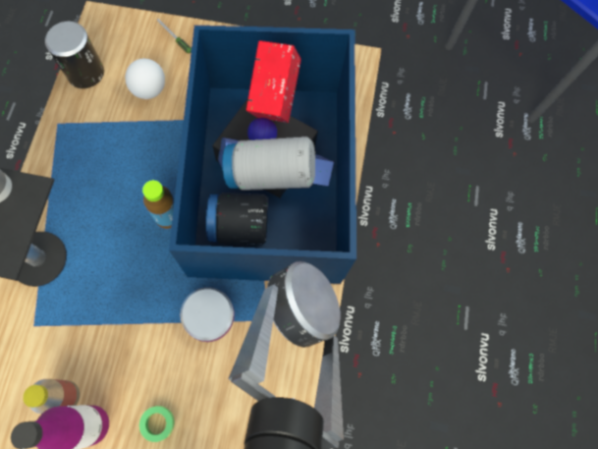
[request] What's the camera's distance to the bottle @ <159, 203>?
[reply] 0.800 m
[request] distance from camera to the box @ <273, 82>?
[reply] 0.772 m
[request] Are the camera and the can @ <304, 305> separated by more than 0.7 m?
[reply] no
